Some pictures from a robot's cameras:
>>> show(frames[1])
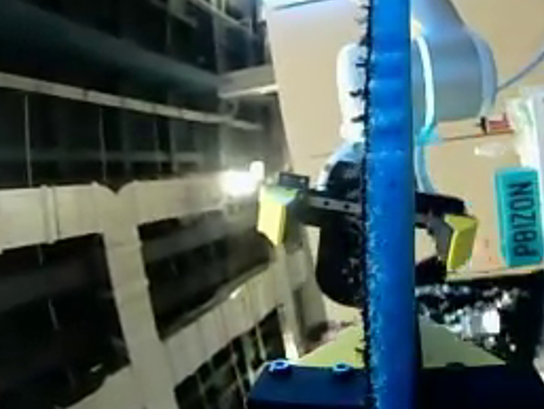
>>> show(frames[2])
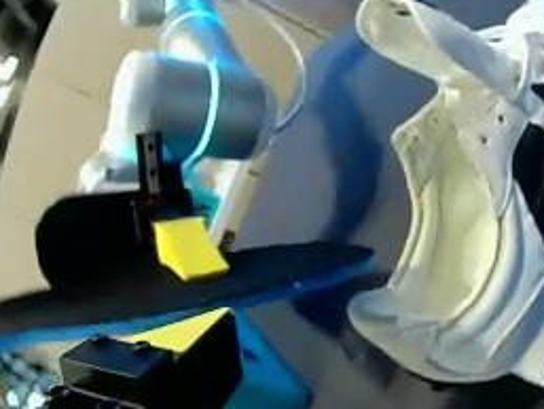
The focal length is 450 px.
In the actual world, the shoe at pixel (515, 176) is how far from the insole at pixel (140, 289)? 18cm
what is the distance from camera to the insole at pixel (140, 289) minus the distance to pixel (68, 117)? -199cm
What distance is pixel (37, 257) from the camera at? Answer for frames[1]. 409cm
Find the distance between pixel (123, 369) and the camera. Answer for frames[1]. 476cm
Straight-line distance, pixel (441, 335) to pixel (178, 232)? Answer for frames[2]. 13cm
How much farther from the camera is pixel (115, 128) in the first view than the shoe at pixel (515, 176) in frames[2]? 490cm
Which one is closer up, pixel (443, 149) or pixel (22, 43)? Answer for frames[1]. pixel (443, 149)
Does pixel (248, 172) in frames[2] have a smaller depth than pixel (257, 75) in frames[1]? yes
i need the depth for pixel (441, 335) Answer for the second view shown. 19cm
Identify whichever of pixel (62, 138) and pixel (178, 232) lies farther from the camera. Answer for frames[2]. pixel (62, 138)
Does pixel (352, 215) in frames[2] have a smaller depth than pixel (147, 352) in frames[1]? yes
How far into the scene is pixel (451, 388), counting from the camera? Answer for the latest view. 29cm
